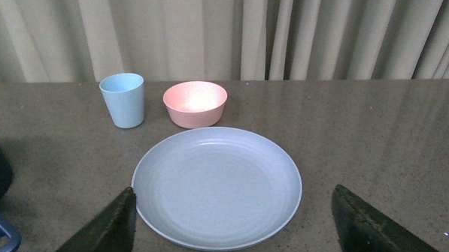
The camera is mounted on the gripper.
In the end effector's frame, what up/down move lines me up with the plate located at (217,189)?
You'd move 21.3 cm down.
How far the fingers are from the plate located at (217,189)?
32.2 cm in a straight line.
